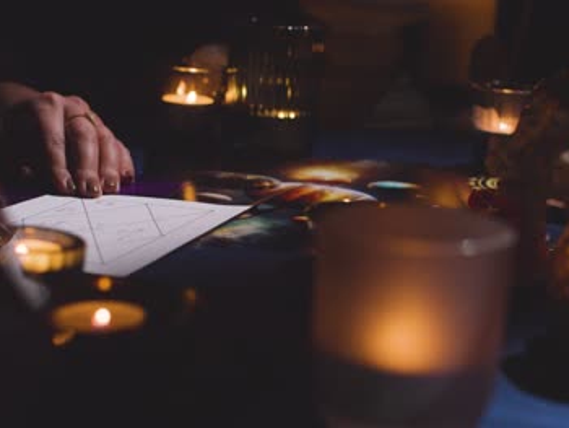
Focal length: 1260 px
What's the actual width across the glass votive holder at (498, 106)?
2.0 inches.

